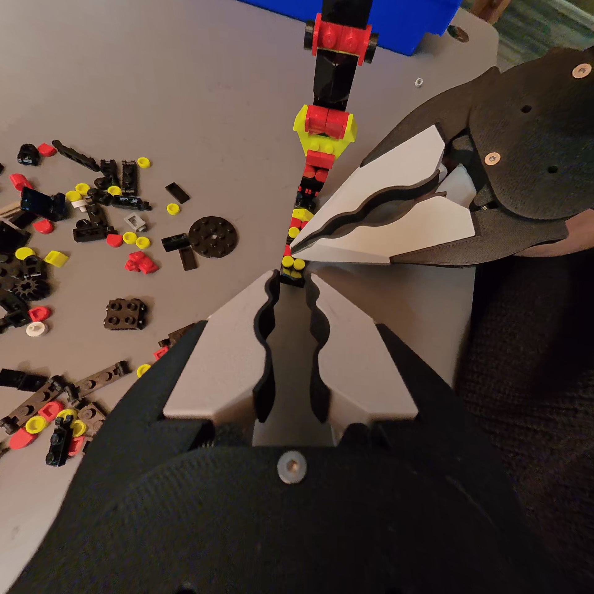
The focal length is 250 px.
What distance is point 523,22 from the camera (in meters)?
2.195

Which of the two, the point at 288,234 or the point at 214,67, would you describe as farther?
the point at 214,67

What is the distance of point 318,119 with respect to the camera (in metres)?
0.118

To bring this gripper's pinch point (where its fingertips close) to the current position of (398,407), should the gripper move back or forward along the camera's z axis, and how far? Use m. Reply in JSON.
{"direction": "back", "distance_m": 0.087}

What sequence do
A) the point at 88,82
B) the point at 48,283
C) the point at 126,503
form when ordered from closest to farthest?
1. the point at 126,503
2. the point at 48,283
3. the point at 88,82

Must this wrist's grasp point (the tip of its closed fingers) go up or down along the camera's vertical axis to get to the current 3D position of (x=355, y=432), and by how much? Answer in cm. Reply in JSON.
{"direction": "down", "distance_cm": 4.7}

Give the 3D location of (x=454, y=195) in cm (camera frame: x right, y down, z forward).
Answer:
(9.0, -5.8, 14.2)

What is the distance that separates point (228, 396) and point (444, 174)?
0.165m

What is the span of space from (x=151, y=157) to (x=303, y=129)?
5.09 inches

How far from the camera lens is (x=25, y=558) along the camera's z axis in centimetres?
10.9

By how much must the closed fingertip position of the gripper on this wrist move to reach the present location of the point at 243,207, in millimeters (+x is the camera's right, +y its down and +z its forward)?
(-41, -53, 37)

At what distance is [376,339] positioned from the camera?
0.087 metres

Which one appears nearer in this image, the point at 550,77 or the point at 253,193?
the point at 550,77

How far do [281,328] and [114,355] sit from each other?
9.7 centimetres

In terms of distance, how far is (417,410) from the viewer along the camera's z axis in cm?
6.5

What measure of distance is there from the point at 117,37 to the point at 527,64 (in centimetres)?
30.3

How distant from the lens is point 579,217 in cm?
13.0

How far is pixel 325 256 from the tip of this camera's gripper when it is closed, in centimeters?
2.2

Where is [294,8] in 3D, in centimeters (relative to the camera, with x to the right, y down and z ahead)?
(-0.2, -31.0, 26.8)

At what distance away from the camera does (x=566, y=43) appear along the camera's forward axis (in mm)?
2266

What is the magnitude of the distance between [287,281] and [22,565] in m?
0.182

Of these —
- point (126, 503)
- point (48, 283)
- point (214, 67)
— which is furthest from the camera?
point (214, 67)

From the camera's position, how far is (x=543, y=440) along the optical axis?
0.132 m

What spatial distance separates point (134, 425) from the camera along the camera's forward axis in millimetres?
61

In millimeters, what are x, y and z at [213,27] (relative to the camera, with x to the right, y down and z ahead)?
(-83, -265, 245)

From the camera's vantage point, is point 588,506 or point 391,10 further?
point 391,10

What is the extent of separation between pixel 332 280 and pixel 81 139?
206 millimetres
